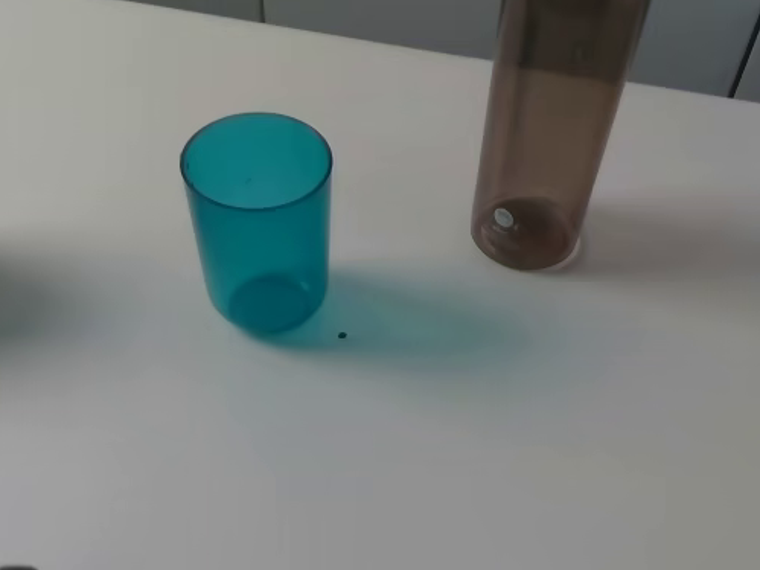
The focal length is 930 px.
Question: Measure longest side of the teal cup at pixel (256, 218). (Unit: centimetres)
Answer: 11.1 centimetres

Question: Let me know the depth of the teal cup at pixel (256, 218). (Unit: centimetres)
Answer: 41.2 centimetres

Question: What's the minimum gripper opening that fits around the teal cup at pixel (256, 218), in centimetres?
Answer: 6.4 centimetres

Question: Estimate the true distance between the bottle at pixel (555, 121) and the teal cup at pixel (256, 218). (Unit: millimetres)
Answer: 152 millimetres

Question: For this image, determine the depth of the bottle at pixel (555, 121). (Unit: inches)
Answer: 17.6 inches

